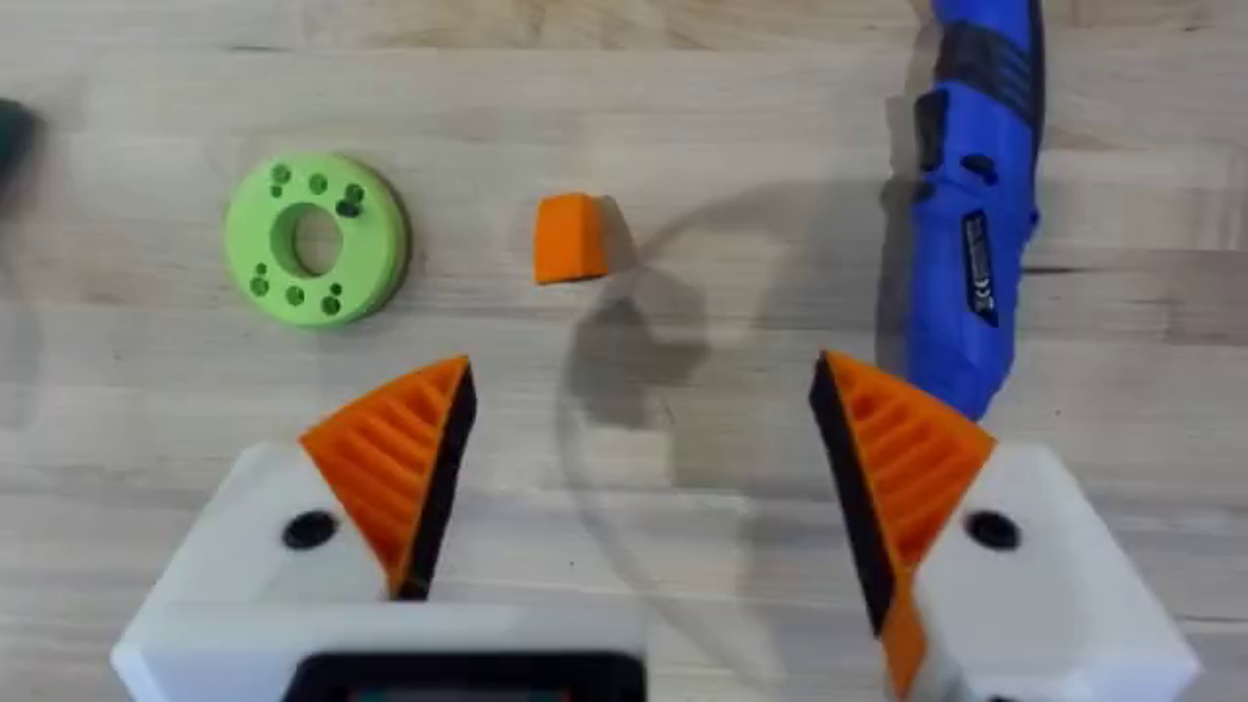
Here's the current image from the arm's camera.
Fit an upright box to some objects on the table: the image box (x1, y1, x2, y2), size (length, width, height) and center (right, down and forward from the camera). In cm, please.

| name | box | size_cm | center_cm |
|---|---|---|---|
| orange block | [534, 193, 608, 285] | [3.8, 2.4, 8.8] | [-2.1, -5.1, 32.2] |
| green plastic ring | [226, 154, 408, 328] | [9.1, 8.2, 2.2] | [-15.5, -5.6, 36.7] |

